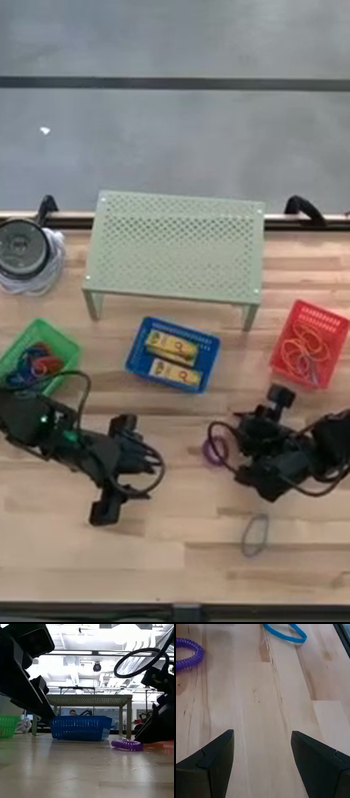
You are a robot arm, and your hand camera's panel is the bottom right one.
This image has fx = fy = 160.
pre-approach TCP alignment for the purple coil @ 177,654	9.3 centimeters left, 5.7 centimeters up
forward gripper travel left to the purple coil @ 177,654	9.6 centimeters
